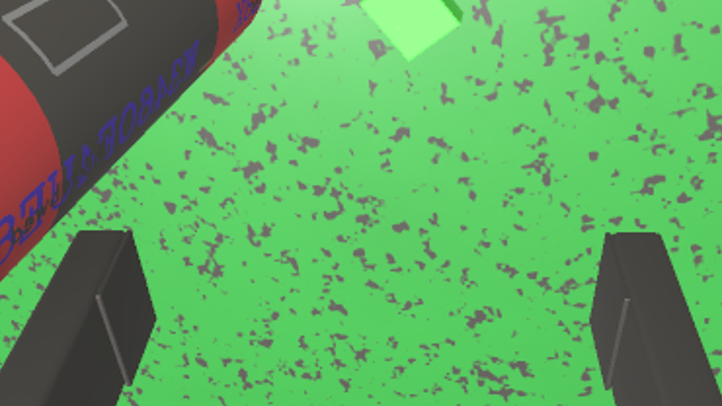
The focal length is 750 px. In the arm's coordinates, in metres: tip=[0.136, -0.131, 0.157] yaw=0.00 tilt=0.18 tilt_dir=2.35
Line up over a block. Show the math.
Block: at (412, 8)
Spot straight below the gripper: (431, 69)
Gap right in the picture ≈ -0.005 m
Gap up in the picture ≈ 0.023 m
Picture right, in the arm's axes = (cos(yaw), sin(yaw)) = (cos(0.00), sin(0.00)) = (1.000, 0.000)
Picture up, in the arm's axes = (-sin(yaw), cos(yaw)) = (0.000, 1.000)
Move = gap right · picture right + gap up · picture up = -0.005 · (1.000, 0.000) + 0.023 · (0.000, 1.000) = (-0.005, 0.023) m
Target = tip + move = (0.136, -0.131) + (-0.005, 0.023) = (0.131, -0.108) m
Length of the move = √((-0.005)² + 0.023²) = 0.024 m
Already lined up (within 0.02 m)? 0.024 ≥ 0.02, so no
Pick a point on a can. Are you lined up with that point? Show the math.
Can: at (59, 65)
Spot straight below the gripper: (431, 69)
Gap right in the picture ≈ -0.052 m
Gap up in the picture ≈ 0.042 m
Picture right, in the arm's axes = (cos(yaw), sin(yaw)) = (cos(0.00), sin(0.00)) = (1.000, 0.000)
Picture up, in the arm's axes = (-sin(yaw), cos(yaw)) = (0.000, 1.000)
Move = gap right · picture right + gap up · picture up = -0.052 · (1.000, 0.000) + 0.042 · (0.000, 1.000) = (-0.052, 0.042) m
Target = tip + move = (0.136, -0.131) + (-0.052, 0.042) = (0.084, -0.089) m
Length of the move = √((-0.052)² + 0.042²) = 0.067 m
Lined up (within 0.02 m)? 0.067 ≥ 0.02, so no
